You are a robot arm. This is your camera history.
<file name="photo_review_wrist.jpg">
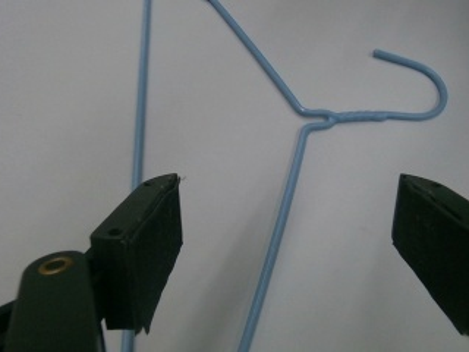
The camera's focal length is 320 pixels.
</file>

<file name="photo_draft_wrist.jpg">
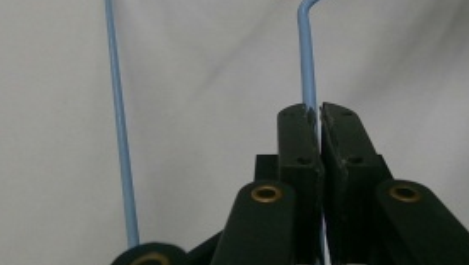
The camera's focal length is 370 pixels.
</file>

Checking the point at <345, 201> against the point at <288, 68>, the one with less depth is the point at <345, 201>.
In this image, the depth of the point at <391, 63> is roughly 21.6 centimetres.
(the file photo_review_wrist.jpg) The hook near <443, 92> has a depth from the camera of 19.8 centimetres.
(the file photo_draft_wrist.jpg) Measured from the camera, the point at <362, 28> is 23.0 centimetres away.
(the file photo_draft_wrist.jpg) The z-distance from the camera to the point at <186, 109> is 22.0 centimetres.
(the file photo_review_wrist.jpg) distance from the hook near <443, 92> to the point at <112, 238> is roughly 21.9 centimetres
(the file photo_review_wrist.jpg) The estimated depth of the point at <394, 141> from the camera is 18.5 centimetres.
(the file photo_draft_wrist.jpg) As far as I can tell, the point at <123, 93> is 23.0 centimetres from the camera.
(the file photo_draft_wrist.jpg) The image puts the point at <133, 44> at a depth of 24.5 centimetres.
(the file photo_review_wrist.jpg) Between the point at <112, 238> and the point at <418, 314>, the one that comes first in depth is the point at <112, 238>.
